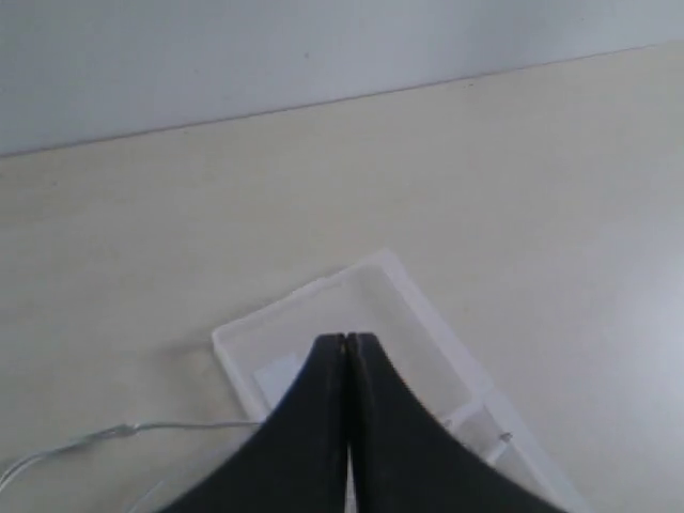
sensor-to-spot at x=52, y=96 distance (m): 0.278
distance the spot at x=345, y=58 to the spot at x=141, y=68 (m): 0.131
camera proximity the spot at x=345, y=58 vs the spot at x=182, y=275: spot at x=182, y=275
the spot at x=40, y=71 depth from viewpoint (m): 0.262
